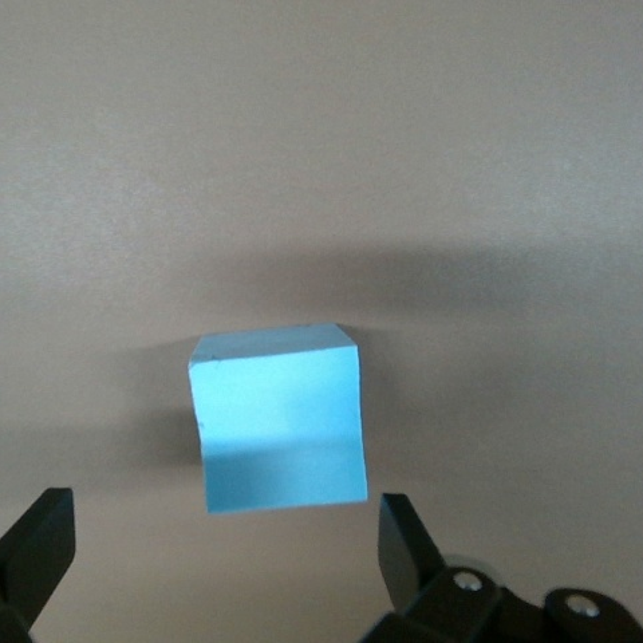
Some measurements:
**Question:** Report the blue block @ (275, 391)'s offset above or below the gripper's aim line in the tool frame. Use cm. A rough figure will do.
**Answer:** 4 cm up.

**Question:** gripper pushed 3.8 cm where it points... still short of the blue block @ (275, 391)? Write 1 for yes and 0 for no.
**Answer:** 0

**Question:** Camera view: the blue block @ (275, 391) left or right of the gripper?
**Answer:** Right, that's it.

